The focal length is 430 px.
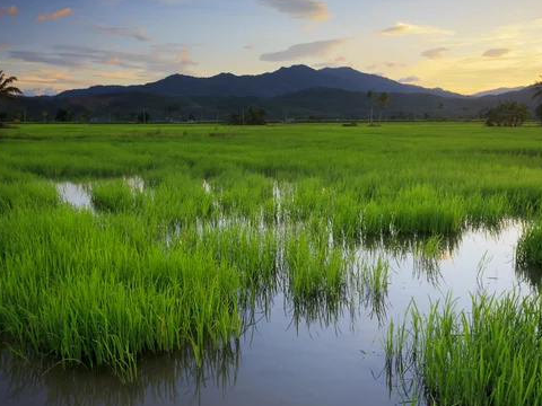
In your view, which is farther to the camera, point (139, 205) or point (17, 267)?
point (139, 205)

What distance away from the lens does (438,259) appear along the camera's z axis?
579cm

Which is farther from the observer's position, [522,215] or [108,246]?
[522,215]

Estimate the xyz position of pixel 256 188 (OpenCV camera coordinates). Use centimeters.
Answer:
(-32, -32, 966)

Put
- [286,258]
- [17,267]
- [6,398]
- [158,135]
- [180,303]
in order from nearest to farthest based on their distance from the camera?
[6,398] < [180,303] < [17,267] < [286,258] < [158,135]

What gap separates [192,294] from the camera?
12.4 ft

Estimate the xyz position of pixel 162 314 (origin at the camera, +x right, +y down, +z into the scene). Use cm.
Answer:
(-82, 84, 324)

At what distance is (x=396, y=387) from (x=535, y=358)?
2.81 feet

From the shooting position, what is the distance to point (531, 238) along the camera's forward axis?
5.75m

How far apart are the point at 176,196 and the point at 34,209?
2.51 m

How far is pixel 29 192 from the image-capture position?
28.3 ft

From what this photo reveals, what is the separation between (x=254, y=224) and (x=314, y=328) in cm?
342

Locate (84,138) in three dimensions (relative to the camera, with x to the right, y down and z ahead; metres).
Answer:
(-13.08, -4.54, 29.72)

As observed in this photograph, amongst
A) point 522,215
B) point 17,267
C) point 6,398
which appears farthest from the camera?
point 522,215

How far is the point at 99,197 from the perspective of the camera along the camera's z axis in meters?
8.69

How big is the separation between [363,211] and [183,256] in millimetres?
3883

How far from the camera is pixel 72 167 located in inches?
559

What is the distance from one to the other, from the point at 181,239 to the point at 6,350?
2.35 m

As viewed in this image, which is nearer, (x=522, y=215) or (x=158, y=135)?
(x=522, y=215)

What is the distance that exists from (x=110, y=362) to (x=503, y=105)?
76.8m

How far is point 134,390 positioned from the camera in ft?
9.33

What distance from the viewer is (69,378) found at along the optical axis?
2932mm

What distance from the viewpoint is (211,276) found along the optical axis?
4.18 m
